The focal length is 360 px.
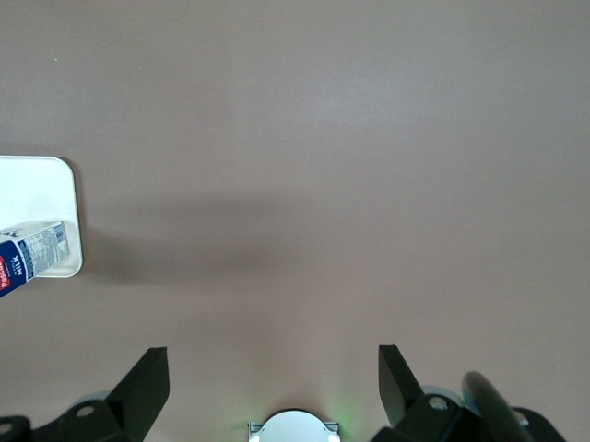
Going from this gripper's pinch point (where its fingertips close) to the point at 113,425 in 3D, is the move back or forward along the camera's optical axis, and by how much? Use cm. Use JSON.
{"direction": "back", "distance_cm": 6.9}

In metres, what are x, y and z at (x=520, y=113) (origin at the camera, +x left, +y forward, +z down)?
(-0.377, 0.596, -0.184)

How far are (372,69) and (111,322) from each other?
664 millimetres

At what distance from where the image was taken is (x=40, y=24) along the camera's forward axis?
568 mm

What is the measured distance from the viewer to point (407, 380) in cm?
11.8

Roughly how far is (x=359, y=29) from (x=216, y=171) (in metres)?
0.332

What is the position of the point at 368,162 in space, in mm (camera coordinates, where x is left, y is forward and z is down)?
(-122, 615, -103)

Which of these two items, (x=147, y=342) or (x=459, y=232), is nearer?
(x=459, y=232)

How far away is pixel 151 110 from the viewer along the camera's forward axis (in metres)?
0.597

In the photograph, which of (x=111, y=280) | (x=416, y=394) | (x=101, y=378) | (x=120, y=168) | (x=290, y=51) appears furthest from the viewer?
(x=101, y=378)

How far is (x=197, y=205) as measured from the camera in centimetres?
63.2

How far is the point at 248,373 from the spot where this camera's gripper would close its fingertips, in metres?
0.600

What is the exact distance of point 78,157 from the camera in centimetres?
61.4

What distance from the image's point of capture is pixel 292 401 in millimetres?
722

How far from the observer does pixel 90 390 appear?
0.716m

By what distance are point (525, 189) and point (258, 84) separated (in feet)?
1.631

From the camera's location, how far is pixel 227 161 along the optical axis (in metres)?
0.615

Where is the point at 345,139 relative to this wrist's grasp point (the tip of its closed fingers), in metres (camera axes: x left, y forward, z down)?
(-0.092, 0.443, -0.201)

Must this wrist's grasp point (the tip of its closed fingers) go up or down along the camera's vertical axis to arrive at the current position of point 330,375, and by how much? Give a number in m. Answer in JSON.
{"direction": "down", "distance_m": 0.245}

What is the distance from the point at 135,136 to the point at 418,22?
503 mm

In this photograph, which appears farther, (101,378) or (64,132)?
(101,378)

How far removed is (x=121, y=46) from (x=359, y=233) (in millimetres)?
508

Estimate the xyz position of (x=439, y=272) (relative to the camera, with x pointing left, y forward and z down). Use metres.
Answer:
(-0.263, 0.659, 0.092)

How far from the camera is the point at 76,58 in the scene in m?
0.579

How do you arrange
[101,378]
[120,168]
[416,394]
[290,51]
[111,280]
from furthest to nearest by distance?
[101,378] → [111,280] → [120,168] → [290,51] → [416,394]

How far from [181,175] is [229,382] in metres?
0.419

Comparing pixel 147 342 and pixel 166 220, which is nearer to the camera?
pixel 166 220
